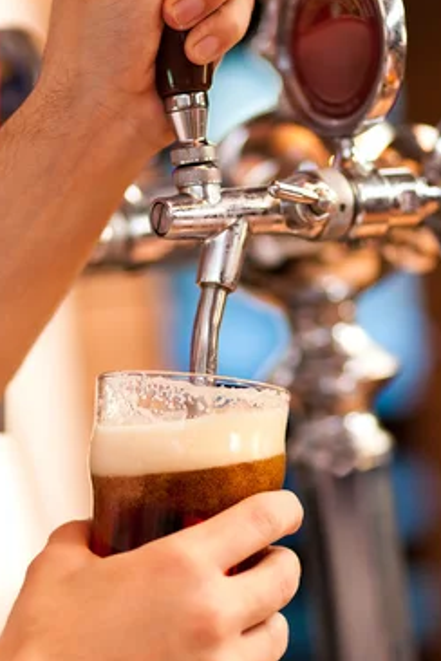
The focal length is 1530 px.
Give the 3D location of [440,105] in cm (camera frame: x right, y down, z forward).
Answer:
(61, -62, 427)

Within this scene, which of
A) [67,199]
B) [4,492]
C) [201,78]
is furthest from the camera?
[4,492]

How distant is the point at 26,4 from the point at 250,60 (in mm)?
1701

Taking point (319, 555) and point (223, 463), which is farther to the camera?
point (319, 555)

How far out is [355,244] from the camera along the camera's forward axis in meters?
0.81

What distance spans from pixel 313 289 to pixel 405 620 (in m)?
0.21

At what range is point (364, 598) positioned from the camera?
0.90 metres

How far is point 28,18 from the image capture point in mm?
2526

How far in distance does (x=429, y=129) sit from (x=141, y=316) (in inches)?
74.5

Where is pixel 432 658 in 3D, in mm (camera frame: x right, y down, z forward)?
(580, 896, 4183)

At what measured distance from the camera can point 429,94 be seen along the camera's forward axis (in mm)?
4242

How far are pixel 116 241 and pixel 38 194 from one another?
0.36ft

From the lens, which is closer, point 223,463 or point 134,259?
point 223,463

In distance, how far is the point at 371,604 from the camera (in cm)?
90

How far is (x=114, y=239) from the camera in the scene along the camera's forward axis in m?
0.97

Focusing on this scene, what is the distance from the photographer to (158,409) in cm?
62

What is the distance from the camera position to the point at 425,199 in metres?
0.81

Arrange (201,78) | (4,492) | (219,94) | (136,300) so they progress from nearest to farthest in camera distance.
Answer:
1. (201,78)
2. (4,492)
3. (136,300)
4. (219,94)

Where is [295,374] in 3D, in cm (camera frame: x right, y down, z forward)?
(5, 3, 94)

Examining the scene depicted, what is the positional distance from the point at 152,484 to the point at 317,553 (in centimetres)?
32

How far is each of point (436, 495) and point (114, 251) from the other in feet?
10.8

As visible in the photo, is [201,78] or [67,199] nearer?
[201,78]

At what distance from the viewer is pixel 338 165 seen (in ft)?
2.64
